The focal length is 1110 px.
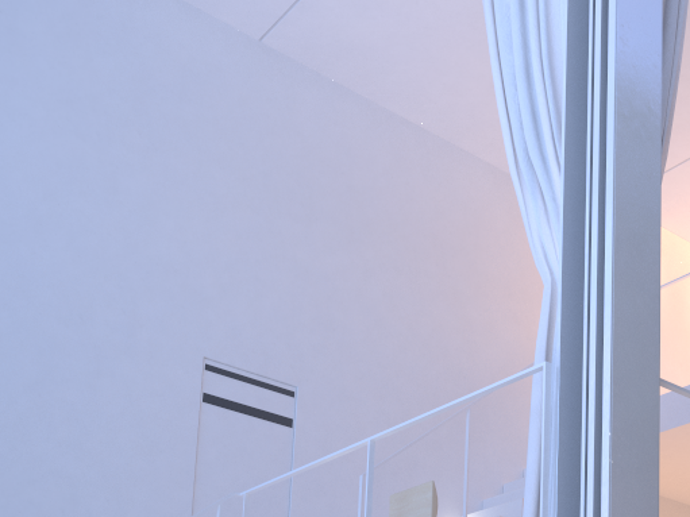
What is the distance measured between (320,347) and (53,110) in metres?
1.14

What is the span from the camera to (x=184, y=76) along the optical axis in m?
4.39

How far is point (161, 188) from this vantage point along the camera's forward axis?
4161 millimetres

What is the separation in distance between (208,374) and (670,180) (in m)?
2.35

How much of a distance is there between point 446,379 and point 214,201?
112 centimetres

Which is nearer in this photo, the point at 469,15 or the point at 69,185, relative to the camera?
the point at 69,185

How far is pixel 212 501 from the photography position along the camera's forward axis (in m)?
3.80

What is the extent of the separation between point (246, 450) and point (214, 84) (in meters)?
1.32

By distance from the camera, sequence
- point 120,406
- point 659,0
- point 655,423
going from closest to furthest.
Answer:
point 655,423, point 659,0, point 120,406

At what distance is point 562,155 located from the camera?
265 centimetres

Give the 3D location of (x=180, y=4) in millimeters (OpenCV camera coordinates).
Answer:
(-559, -820, 4501)

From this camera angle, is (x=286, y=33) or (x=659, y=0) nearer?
(x=659, y=0)

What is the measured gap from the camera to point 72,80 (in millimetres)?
4119

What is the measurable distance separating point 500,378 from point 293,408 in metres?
1.06

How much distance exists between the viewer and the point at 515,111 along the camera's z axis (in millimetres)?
3050

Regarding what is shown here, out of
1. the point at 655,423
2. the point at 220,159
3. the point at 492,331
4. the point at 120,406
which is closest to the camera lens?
the point at 655,423

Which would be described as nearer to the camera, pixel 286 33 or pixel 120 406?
pixel 120 406

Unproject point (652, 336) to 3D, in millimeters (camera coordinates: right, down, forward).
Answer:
(646, 151, 2388)

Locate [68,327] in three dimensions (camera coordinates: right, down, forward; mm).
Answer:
(-874, 228, 3754)

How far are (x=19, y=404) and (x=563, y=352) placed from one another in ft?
6.11

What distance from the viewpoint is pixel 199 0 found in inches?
177

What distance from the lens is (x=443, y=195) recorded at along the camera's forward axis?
4.95 meters

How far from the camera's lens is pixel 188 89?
4.38 m
